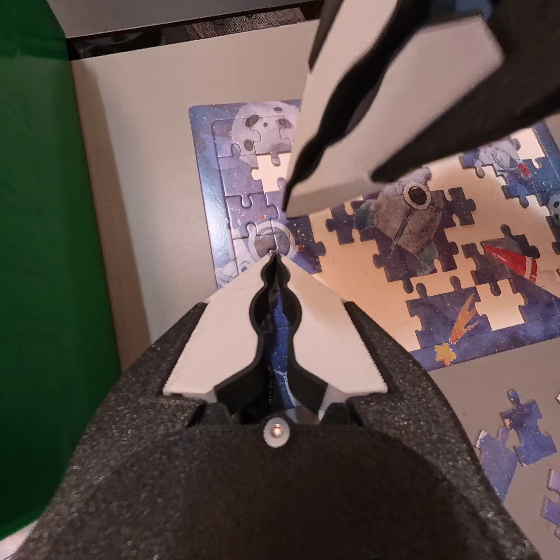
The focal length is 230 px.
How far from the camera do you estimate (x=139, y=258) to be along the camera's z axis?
147 millimetres

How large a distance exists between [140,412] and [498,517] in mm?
77

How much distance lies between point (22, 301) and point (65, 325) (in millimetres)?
22

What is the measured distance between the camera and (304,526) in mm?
39

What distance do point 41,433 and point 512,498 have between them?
0.776 feet

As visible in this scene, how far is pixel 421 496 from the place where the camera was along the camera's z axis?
43 millimetres

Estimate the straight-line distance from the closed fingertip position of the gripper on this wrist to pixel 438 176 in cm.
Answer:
14.4

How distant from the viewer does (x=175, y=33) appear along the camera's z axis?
189mm

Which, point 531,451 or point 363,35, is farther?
point 531,451

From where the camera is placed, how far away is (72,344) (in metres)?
0.095

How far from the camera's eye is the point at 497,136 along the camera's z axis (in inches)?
2.44

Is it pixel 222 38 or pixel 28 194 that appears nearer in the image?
pixel 28 194

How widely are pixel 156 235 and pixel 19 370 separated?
100 millimetres

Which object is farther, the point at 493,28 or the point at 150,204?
the point at 150,204

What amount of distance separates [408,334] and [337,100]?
139 millimetres

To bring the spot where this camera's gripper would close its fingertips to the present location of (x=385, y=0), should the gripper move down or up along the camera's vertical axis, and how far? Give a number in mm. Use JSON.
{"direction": "up", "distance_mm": 73}

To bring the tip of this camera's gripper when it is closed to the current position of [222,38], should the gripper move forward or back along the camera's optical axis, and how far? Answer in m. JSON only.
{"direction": "forward", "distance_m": 0.037}

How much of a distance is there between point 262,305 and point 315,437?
58 millimetres

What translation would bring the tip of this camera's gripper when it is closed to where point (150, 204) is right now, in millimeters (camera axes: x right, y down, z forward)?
(-86, -35, 2)

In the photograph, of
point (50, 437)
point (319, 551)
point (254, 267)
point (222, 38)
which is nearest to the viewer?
point (319, 551)

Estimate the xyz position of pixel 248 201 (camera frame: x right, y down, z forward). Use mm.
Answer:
(-22, -55, 163)

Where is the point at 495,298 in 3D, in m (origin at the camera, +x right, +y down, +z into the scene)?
(0.153, 0.013, 0.167)

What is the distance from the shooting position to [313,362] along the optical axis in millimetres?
72

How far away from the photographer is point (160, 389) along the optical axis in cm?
6.4

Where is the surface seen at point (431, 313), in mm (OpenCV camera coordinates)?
(103, 23, 160)

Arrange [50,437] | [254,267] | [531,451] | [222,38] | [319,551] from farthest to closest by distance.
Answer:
[222,38], [531,451], [254,267], [50,437], [319,551]

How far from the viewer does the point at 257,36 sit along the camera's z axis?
19.4 cm
